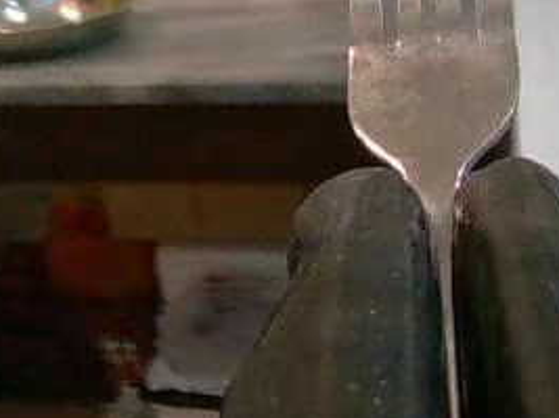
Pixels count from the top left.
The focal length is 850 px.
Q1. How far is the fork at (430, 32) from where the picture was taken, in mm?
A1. ~119 millimetres

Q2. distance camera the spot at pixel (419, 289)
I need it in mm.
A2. ~70 millimetres

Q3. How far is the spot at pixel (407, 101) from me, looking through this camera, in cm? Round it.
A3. ~11 centimetres

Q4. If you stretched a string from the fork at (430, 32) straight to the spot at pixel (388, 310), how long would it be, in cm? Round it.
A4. ~6 centimetres

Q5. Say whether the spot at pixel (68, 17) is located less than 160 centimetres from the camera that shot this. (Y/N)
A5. Y

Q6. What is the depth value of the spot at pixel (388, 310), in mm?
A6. ~66 millimetres

